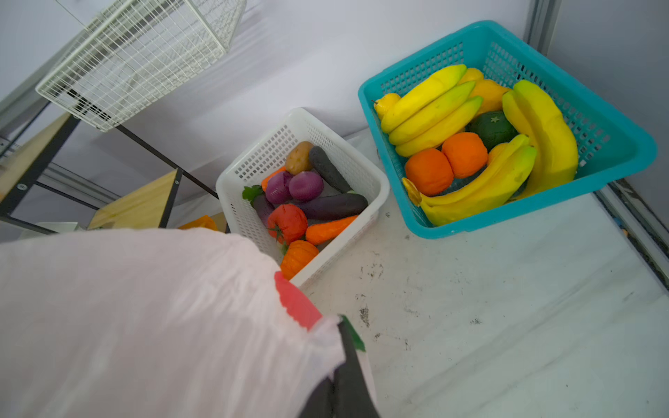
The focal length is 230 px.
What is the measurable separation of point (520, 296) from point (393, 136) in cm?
29.2

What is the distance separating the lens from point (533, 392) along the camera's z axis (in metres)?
0.265

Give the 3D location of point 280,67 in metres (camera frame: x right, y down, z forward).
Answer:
(-0.101, -0.257, 0.478)

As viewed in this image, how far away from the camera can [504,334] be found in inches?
11.71

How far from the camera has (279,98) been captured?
0.531 m

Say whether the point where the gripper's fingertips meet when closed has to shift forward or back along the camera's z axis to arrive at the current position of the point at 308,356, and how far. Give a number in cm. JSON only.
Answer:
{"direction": "back", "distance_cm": 1.8}

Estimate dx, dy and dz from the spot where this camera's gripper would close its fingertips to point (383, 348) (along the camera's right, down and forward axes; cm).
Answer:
(7.9, 15.1, 25.0)

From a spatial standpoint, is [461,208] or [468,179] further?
[468,179]

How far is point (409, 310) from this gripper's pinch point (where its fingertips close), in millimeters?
303

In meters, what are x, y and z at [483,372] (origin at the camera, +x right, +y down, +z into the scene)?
(0.188, 0.197, 0.289)

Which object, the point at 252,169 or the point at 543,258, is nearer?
the point at 543,258

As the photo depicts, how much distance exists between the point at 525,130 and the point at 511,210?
15.3cm

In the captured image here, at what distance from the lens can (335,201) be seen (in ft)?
1.442

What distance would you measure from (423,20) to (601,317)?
48.3cm

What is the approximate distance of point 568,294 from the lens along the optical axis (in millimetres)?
291

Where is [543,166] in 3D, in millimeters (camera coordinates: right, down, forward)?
(293, -46, 323)

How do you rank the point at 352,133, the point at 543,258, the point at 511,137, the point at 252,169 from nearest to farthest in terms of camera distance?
the point at 543,258 < the point at 511,137 < the point at 252,169 < the point at 352,133

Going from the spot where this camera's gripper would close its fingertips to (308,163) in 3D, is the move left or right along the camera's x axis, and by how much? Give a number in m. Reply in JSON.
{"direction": "left", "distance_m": 0.049}

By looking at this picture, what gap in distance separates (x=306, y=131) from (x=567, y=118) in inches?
17.89

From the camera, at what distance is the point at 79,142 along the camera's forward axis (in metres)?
0.606

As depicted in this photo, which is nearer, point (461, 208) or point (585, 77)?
point (461, 208)

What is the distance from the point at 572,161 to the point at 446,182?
0.479ft

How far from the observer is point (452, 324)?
324 mm

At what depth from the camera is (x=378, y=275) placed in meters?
0.397

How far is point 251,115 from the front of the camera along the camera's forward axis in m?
0.562

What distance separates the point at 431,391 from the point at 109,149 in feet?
2.852

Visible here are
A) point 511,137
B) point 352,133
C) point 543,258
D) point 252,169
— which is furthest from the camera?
point 352,133
